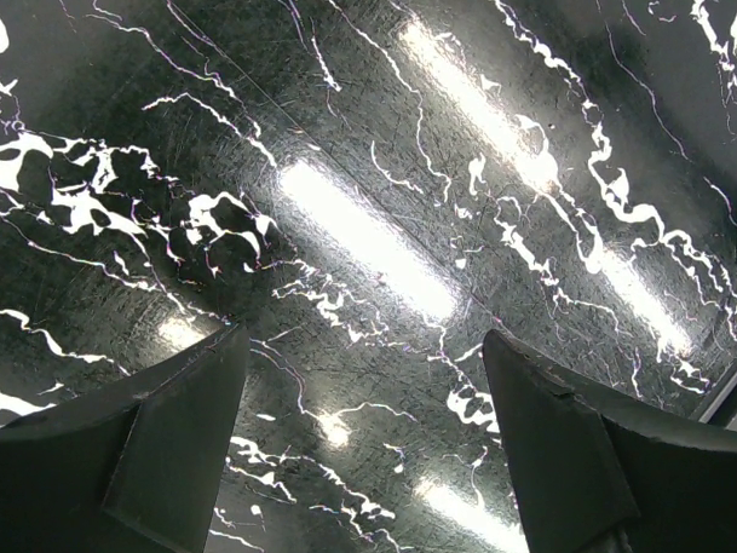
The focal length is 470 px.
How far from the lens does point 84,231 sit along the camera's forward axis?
218mm

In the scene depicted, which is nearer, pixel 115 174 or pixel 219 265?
pixel 115 174

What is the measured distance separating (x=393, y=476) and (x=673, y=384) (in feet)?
0.776

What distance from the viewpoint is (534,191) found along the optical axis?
288 millimetres

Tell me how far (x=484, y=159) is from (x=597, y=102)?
0.085m

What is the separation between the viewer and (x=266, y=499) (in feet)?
0.904

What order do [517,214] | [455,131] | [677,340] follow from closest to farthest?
[455,131]
[517,214]
[677,340]

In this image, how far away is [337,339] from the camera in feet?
0.880

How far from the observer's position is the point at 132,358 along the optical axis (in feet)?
0.775

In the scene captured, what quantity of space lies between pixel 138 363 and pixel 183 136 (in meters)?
0.115

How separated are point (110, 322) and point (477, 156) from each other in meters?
0.214

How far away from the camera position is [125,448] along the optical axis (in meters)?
0.077

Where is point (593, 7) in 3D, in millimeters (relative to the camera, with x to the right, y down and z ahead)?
(133, -158, 275)

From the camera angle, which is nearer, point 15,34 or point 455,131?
point 15,34

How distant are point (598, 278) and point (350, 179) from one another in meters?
0.187

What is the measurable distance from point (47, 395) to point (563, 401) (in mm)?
239

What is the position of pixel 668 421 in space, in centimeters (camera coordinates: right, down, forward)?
(5.2, 2.5, 8.0)

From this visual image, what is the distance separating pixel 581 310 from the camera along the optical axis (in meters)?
0.320

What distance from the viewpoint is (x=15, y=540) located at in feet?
0.192

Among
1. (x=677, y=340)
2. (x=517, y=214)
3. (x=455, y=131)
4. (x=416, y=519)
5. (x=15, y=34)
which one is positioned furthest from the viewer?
(x=677, y=340)

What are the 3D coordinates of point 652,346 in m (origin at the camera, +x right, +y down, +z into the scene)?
(0.213, 0.053, 0.349)

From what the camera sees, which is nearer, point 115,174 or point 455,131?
point 115,174

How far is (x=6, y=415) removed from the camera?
22.3 cm
